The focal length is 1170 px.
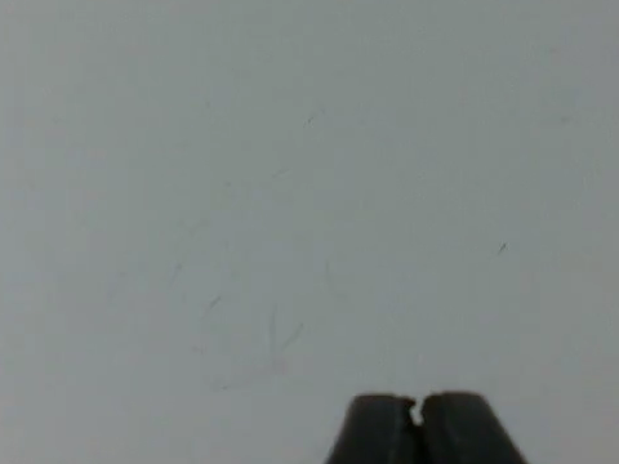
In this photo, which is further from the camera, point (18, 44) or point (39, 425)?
point (39, 425)

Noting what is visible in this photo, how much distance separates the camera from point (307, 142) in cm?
47.4

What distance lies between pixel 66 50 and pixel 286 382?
6.81 inches

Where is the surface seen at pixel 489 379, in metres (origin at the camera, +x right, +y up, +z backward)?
(0.080, -0.066, -0.521)

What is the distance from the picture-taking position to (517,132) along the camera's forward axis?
1.549 ft

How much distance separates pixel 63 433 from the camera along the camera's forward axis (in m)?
0.533

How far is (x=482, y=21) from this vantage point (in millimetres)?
452

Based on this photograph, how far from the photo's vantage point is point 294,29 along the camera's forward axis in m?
0.454

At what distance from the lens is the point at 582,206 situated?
48.6cm

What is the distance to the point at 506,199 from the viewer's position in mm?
485

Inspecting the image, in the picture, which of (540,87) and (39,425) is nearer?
(540,87)

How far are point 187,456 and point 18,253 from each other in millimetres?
121

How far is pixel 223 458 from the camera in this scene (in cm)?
53.8

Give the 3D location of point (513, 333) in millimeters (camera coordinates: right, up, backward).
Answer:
(90, -45, -511)

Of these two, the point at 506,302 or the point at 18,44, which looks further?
the point at 506,302

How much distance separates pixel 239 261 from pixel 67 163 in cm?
8.1

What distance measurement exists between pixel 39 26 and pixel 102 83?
0.104 ft

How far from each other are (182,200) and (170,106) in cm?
4.1

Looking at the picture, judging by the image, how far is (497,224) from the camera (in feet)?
1.606

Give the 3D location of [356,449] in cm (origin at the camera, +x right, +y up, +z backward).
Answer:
(0.4, -1.9, -10.3)

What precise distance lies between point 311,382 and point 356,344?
2.7 centimetres
